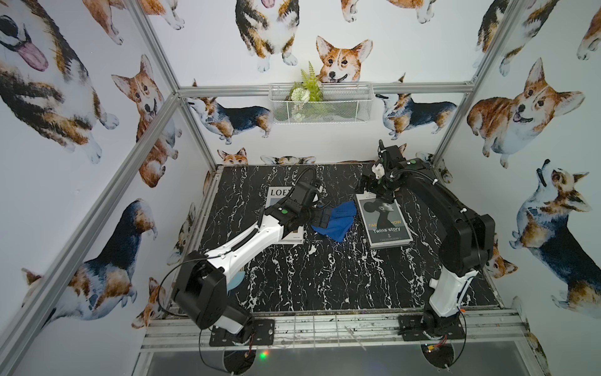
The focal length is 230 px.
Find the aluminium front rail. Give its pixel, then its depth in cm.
(495, 326), 77.6 cm
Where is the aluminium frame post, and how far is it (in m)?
(471, 86), 0.936 m
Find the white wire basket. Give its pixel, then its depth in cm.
(354, 102), 85.6 cm
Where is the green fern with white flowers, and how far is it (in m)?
(309, 90), 0.833 m
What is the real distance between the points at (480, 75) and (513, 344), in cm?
93.9
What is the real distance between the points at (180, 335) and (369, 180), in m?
0.807
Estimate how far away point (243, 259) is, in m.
0.490
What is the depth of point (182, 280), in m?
0.447
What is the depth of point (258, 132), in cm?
112.0
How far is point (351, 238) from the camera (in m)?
0.971
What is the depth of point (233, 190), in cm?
114.6
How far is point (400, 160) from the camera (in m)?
0.716
